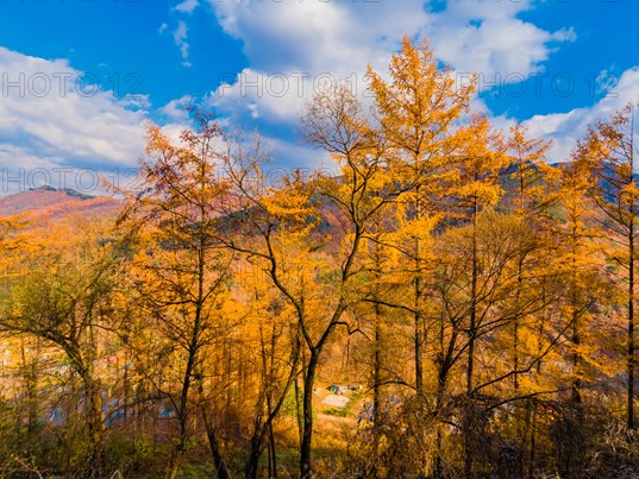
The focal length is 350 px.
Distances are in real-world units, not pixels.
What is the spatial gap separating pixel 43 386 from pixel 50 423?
2681 millimetres

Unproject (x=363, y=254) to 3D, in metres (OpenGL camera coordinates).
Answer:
(1.52, -0.52, -11.95)

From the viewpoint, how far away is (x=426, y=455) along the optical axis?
5358mm

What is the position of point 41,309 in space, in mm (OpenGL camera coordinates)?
(-7738, -1946, -10152)

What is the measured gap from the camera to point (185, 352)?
39.2 feet

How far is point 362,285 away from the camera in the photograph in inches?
357

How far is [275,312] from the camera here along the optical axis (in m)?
12.0

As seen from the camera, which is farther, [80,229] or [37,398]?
[80,229]

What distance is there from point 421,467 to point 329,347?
268 inches

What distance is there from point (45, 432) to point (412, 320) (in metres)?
10.7

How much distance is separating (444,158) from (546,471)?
742cm

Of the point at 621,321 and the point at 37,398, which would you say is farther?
the point at 621,321

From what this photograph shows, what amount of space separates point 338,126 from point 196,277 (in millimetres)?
5533

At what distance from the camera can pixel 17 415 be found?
32.2 feet

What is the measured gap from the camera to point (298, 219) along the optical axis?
11.2 metres

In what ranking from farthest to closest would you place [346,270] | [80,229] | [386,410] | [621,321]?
1. [80,229]
2. [621,321]
3. [346,270]
4. [386,410]

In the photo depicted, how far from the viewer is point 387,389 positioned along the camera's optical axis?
11706mm

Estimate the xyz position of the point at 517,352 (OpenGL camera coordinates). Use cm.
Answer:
(684, -390, -1191)

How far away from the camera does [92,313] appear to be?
10698 millimetres

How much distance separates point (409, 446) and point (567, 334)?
36.6ft

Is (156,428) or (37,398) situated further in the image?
(156,428)

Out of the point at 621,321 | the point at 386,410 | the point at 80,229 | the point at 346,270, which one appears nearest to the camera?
the point at 386,410

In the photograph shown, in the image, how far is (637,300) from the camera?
11.9 m
